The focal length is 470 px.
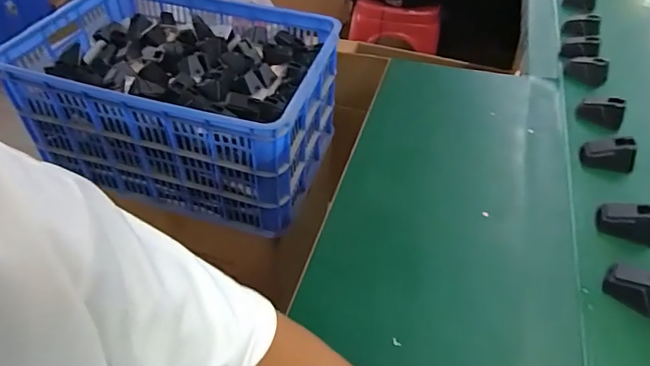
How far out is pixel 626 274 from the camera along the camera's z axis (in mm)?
516

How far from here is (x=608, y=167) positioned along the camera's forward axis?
0.67 meters

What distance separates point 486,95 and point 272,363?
1.904ft

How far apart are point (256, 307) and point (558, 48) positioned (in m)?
0.82

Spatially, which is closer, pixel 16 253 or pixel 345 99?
pixel 16 253

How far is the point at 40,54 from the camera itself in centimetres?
99.0

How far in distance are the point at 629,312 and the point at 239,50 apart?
834mm

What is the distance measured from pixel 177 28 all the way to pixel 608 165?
0.95m

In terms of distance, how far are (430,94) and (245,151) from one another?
0.33 meters

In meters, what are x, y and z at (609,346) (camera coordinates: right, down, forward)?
(0.388, 0.223, 0.642)

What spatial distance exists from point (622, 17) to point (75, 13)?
1.75 meters

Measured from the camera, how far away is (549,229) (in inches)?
22.70

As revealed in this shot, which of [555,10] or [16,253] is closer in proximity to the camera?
[16,253]

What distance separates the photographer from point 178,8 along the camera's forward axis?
1.15m

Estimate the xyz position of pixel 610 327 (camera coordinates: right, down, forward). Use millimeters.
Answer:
(392, 199, 647)

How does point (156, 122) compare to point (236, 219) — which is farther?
point (236, 219)

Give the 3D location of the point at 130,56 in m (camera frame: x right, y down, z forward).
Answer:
(-0.419, -0.274, 1.012)

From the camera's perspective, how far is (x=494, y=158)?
67.1 centimetres

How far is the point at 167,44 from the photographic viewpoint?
40.64 inches

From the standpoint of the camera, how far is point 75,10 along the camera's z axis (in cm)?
106.5

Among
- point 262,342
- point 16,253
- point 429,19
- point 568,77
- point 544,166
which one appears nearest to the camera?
point 16,253

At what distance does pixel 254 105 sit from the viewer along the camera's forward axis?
2.866 ft

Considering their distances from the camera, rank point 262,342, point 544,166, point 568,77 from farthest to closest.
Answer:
point 568,77 > point 544,166 > point 262,342
